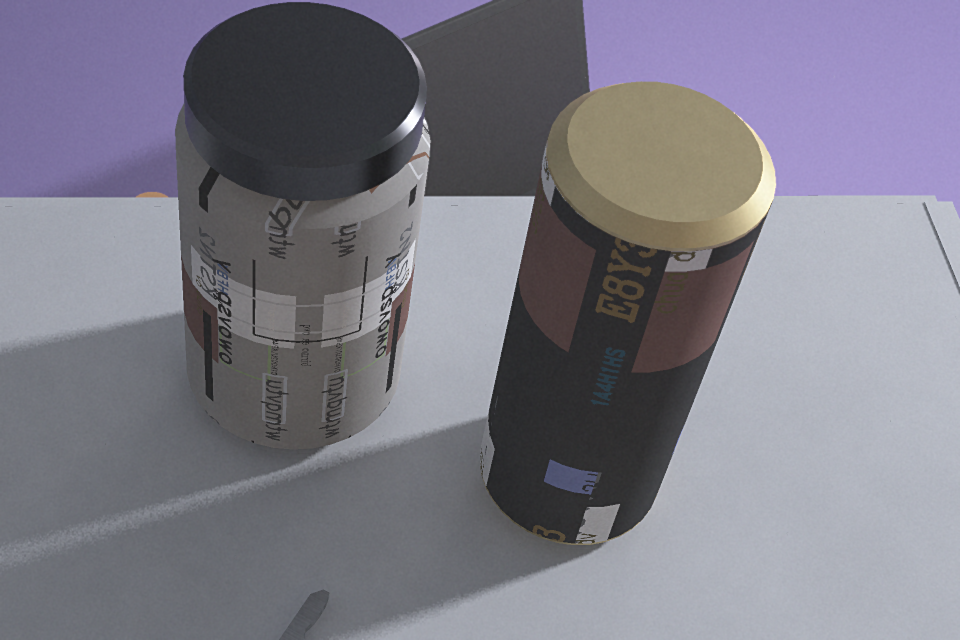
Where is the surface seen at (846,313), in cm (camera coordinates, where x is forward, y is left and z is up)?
(49.5, -12.1, 0.2)

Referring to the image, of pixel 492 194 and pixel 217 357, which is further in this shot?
pixel 492 194

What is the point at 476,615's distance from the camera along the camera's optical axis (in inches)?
16.09

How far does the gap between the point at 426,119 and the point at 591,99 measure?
0.864 meters

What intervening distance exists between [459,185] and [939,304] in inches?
30.47

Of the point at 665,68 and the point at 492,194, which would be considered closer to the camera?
the point at 492,194

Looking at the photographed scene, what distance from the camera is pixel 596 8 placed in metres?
1.506

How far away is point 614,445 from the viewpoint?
38.3 centimetres

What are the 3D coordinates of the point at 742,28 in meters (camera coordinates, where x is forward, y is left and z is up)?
(1.515, -0.265, 0.295)

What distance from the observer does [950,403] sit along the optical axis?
0.476 m

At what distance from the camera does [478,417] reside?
1.478 feet

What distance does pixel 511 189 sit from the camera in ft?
4.232

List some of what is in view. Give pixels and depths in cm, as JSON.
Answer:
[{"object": "jar", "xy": [299, 219], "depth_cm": 35.6}]

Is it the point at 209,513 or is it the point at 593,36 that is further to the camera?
the point at 593,36

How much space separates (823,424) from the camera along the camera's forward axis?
0.465 metres

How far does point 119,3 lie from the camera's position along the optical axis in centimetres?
142.4

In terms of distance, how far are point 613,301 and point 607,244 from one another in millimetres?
17

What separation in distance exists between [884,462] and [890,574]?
40 millimetres
